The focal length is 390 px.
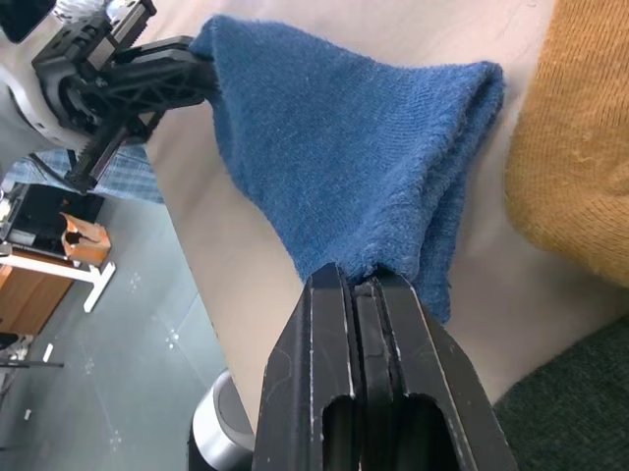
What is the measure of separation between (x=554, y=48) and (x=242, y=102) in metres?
0.113

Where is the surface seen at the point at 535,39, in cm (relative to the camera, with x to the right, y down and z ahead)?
(7.5, -6.6, 12.8)

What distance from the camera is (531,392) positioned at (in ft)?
0.331

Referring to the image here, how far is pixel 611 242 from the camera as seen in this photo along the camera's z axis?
95 millimetres

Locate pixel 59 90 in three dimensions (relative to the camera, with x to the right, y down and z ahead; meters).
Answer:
(-0.130, -0.075, 0.198)

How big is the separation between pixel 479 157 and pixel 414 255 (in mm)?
52

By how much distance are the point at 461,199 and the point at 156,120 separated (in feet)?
0.610

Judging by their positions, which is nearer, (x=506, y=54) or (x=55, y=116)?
(x=506, y=54)

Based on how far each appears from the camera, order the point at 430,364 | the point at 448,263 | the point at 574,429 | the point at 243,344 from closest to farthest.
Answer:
the point at 430,364
the point at 574,429
the point at 448,263
the point at 243,344

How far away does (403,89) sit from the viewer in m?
0.137

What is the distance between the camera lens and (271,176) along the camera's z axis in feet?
0.526

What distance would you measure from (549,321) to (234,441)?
0.292 m

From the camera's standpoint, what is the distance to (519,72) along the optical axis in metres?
0.129

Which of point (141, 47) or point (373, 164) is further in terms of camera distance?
point (141, 47)

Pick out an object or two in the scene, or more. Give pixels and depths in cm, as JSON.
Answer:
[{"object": "dark green sock", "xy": [574, 406], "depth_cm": 9.4}]

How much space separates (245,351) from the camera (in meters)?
0.177

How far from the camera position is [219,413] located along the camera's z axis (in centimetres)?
33.3

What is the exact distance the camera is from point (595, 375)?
94 mm
